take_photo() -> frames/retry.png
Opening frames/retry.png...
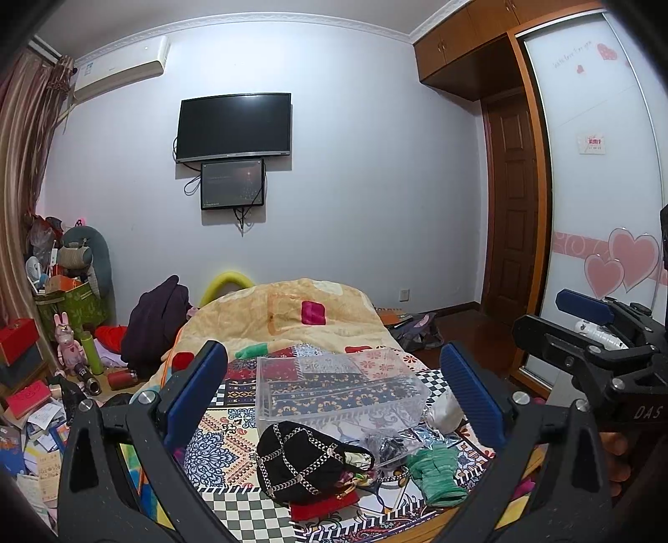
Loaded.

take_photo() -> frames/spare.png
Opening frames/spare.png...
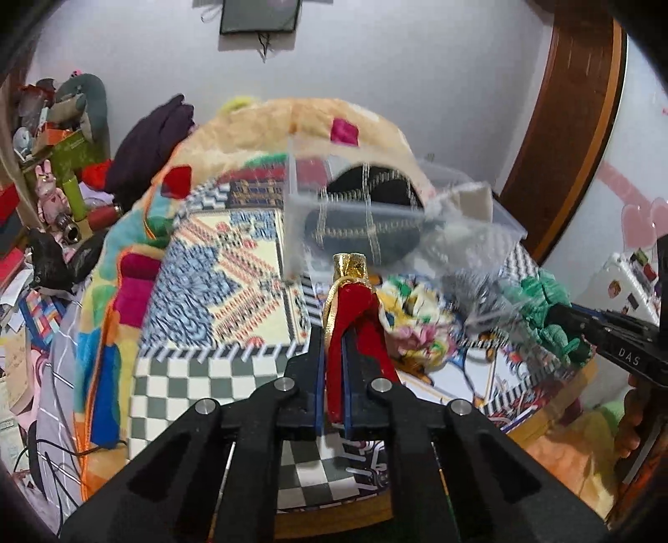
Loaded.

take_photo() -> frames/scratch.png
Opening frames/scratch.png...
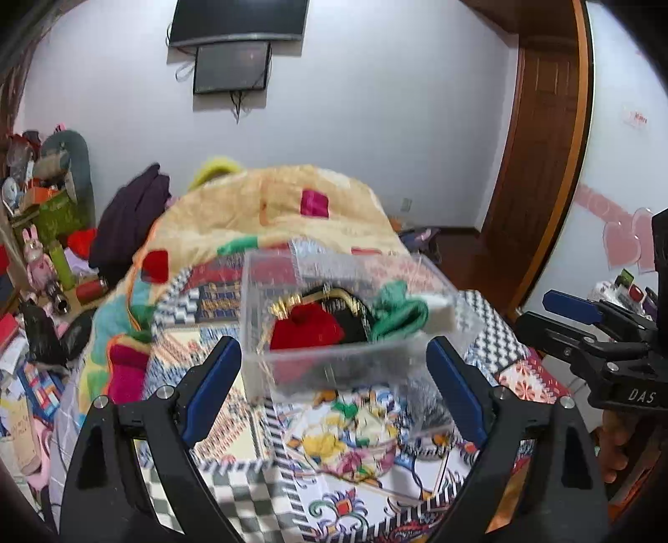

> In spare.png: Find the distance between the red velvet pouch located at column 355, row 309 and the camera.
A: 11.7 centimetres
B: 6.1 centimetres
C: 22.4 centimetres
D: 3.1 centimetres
A
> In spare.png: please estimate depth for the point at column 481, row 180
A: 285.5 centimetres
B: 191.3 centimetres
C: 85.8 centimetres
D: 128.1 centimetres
B
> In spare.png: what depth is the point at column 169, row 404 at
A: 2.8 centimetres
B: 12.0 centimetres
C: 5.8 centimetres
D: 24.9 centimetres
B
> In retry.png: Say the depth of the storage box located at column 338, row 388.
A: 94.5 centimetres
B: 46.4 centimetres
B
